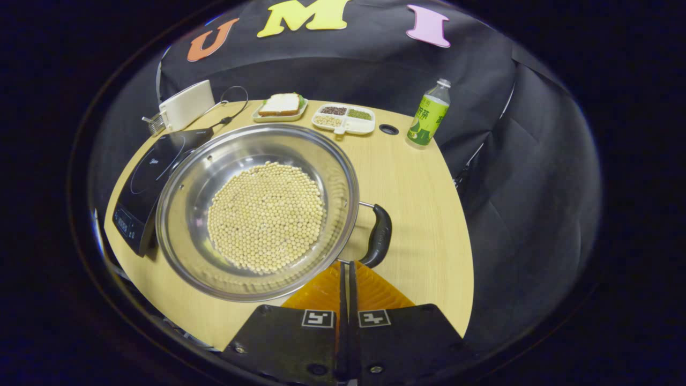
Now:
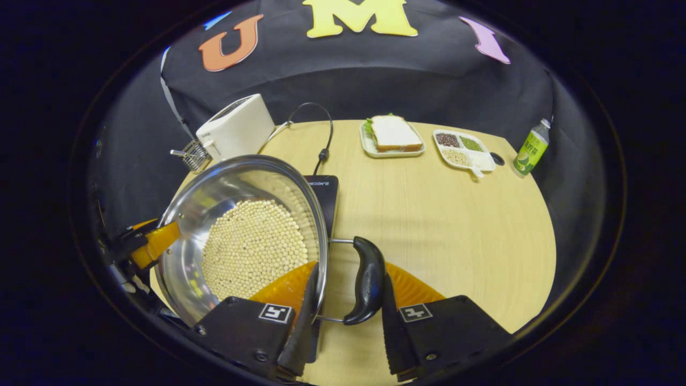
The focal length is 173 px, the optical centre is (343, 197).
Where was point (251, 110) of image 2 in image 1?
[196, 91]
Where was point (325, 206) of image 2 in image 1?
[194, 145]
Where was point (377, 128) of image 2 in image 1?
[270, 101]
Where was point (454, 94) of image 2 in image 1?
[372, 78]
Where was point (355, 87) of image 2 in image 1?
[280, 74]
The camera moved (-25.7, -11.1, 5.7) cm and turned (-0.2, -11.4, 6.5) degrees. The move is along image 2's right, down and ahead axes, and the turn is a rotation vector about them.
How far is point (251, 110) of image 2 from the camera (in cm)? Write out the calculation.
In image 1: (196, 91)
Lens distortion: too large to triangulate
Estimated depth ≈ 37.1 cm
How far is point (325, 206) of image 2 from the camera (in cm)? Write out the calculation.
In image 1: (194, 145)
Lens distortion: too large to triangulate
Estimated depth ≈ 25.8 cm
